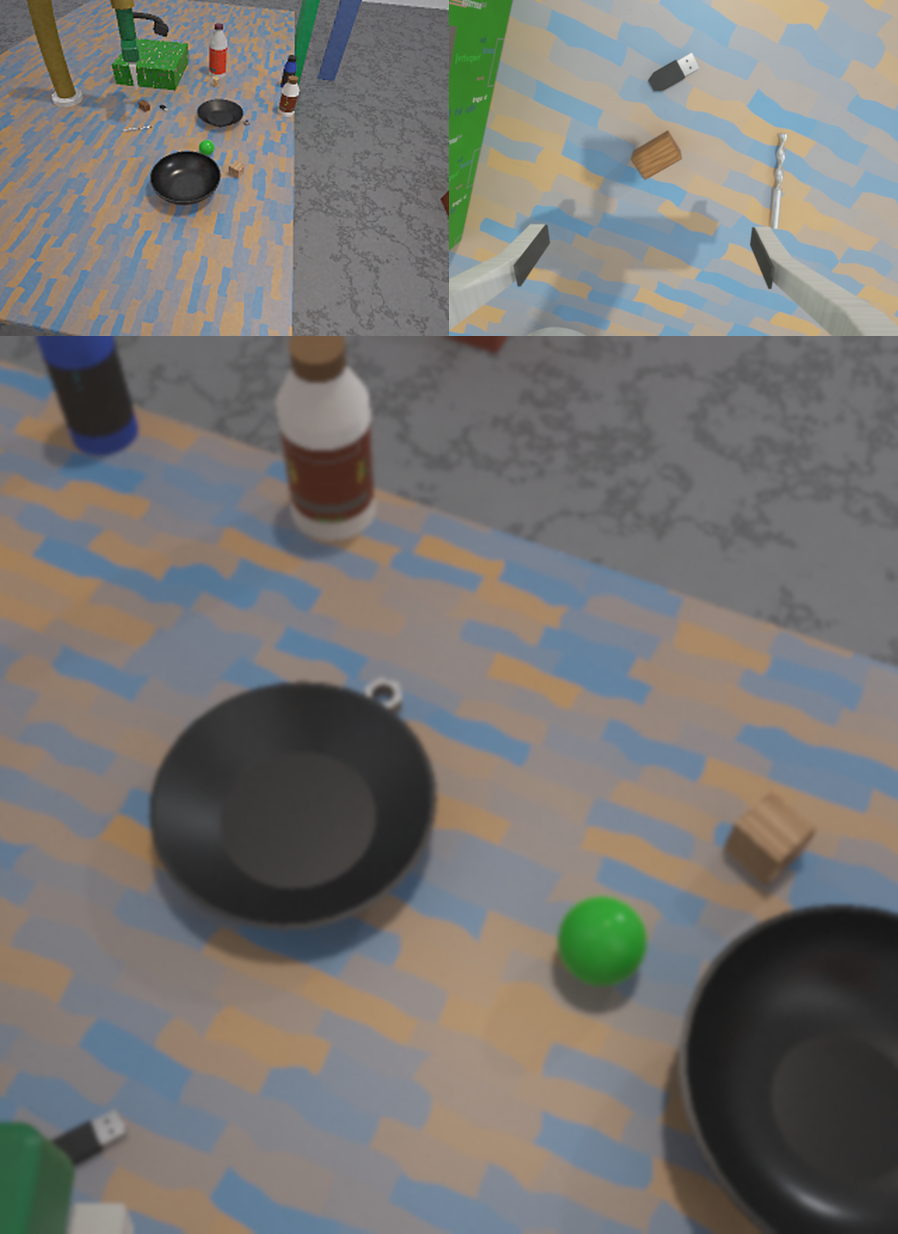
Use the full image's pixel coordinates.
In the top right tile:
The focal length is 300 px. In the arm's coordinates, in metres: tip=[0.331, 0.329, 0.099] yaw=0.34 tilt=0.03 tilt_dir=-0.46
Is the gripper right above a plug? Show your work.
Plug: at (673, 73)
Going straight down, the gripper lands at: (656, 173)
Gap right in the picture ≈ 0.013 m
Gap up in the picture ≈ 0.072 m
Picture right, in the arm's axes = (cos(yaw), sin(yaw)) = (cos(0.34), sin(0.34)) = (0.943, 0.333)
Picture up, in the arm's axes = (-sin(yaw), cos(yaw)) = (-0.333, 0.943)
Move = gap right × picture right + gap up × picture up = 0.013 × (0.943, 0.333) + 0.072 × (-0.333, 0.943) = (-0.012, 0.072) m
New position = tip + move = (0.331, 0.329) + (-0.012, 0.072) = (0.319, 0.401) m
Distance to move = √((-0.012)² + 0.072²) = 0.073 m
Lined up (within 0.02 m)? 0.073 ≥ 0.02, so no
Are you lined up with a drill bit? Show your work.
Drill bit: at (778, 180)
Going straight down, the gripper lands at: (656, 173)
Gap right in the picture ≈ 0.103 m
Gap up in the picture ≈ -0.013 m
Picture right, in the arm's axes = (cos(yaw), sin(yaw)) = (cos(0.34), sin(0.34)) = (0.943, 0.333)
Picture up, in the arm's axes = (-sin(yaw), cos(yaw)) = (-0.333, 0.943)
Move = gap right × picture right + gap up × picture up = 0.103 × (0.943, 0.333) + (-0.013) × (-0.333, 0.943) = (0.101, 0.022) m
New position = tip + move = (0.331, 0.329) + (0.101, 0.022) = (0.432, 0.351) m
Distance to move = √(0.101² + 0.022²) = 0.103 m
Lined up (within 0.02 m)? 0.103 ≥ 0.02, so no
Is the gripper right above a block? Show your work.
Block: at (656, 156)
Going straight down, the gripper lands at: (656, 173)
Gap right in the picture ≈ 0.001 m
Gap up in the picture ≈ 0.015 m
Picture right, in the arm's axes = (cos(yaw), sin(yaw)) = (cos(0.34), sin(0.34)) = (0.943, 0.333)
Picture up, in the arm's axes = (-sin(yaw), cos(yaw)) = (-0.333, 0.943)
Move = gap right × picture right + gap up × picture up = 0.001 × (0.943, 0.333) + 0.015 × (-0.333, 0.943) = (-0.004, 0.014) m
New position = tip + move = (0.331, 0.329) + (-0.004, 0.014) = (0.327, 0.343) m
Distance to move = √((-0.004)² + 0.014²) = 0.015 m
Lined up (within 0.02 m)? 0.015 < 0.02, so yes
